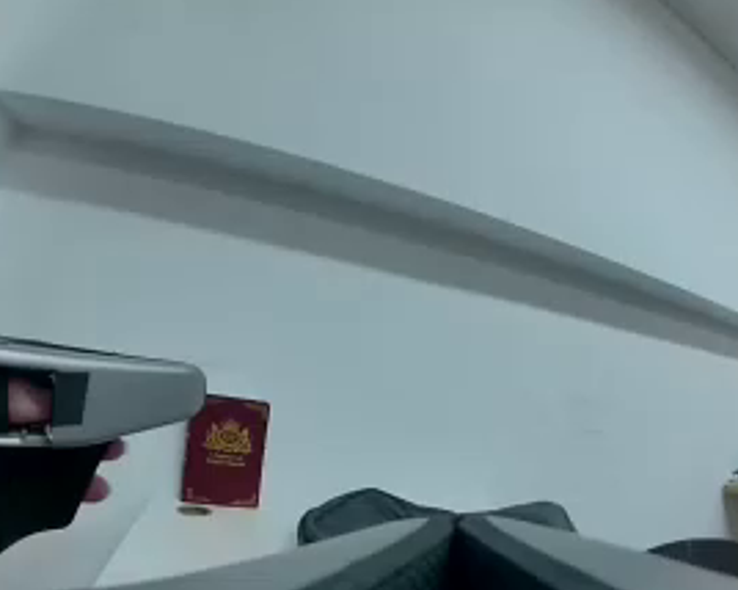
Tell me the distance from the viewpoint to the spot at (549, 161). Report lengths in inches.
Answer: 41.8 in
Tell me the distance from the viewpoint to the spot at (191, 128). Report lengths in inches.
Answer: 31.3 in
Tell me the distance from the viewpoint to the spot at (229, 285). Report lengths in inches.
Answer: 36.2 in
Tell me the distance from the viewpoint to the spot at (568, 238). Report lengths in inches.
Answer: 40.9 in
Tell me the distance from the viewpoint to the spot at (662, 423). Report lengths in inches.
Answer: 49.9 in
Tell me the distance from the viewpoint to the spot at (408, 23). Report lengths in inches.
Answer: 39.2 in
